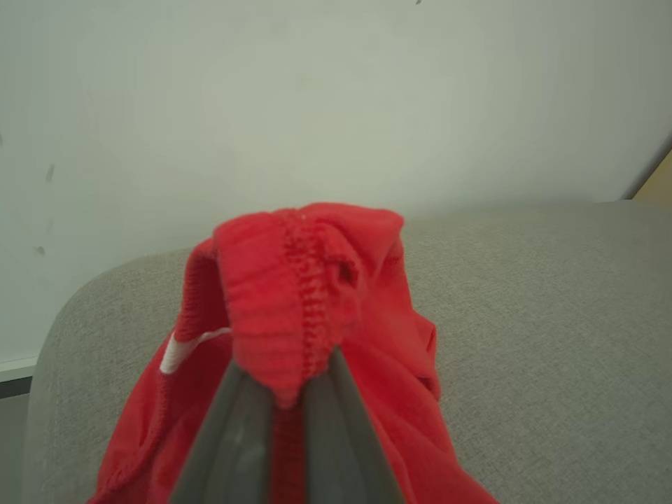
1. How much distance separates the camera from the spot at pixel (131, 27)? Measure in m. Number only.
0.258
2. Now find how far the spot at pixel (470, 242) is from the spot at pixel (103, 201). Measure in m. Number only.
0.353
3. checking depth order, the spot at pixel (304, 46) or the spot at pixel (73, 26) nearer the camera?
spot at pixel (73, 26)
4. distance from the spot at pixel (31, 237) to the spot at pixel (304, 46)? Measure in m. Number only.
0.332
5. Depth of the spot at pixel (470, 242) from the viewer? Measure in m. Number only.
0.298
6. is the spot at pixel (668, 105) closer than 1 metre to the camera
Answer yes or no.
Yes
